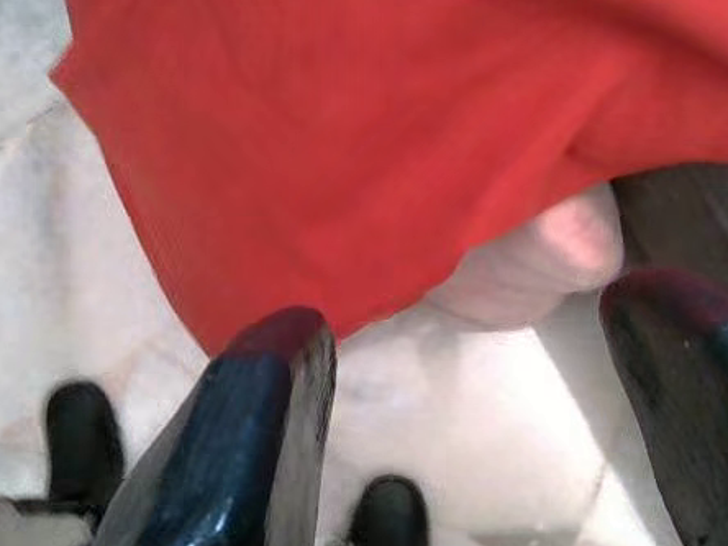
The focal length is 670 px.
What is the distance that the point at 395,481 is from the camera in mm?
617

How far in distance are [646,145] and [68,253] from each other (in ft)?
1.966

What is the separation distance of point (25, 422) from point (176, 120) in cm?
45.1

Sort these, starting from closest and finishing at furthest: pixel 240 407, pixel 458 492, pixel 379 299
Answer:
pixel 240 407
pixel 379 299
pixel 458 492

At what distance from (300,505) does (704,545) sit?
0.045m

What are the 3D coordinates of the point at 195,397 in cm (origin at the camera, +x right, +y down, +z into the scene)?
(-1.7, 1.3, 6.9)

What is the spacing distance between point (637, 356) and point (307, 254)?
261 mm

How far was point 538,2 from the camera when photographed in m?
0.210

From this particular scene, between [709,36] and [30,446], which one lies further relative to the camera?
[30,446]

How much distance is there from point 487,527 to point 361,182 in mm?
436

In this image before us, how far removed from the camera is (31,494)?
0.665 meters

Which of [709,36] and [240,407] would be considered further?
[709,36]

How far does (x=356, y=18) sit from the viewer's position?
249 mm

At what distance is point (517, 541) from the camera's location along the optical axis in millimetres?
601

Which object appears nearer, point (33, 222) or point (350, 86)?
point (350, 86)

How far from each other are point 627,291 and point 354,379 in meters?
0.553

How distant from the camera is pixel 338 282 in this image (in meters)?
0.338

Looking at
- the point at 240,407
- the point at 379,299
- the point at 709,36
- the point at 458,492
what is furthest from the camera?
the point at 458,492

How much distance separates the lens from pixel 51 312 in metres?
0.677

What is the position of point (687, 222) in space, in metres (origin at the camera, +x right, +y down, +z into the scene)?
(0.150, -0.023, 0.299)

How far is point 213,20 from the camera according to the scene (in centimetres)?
30.3

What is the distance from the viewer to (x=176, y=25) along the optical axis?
0.325 metres

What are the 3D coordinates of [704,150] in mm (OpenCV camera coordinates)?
(120, -43, 228)
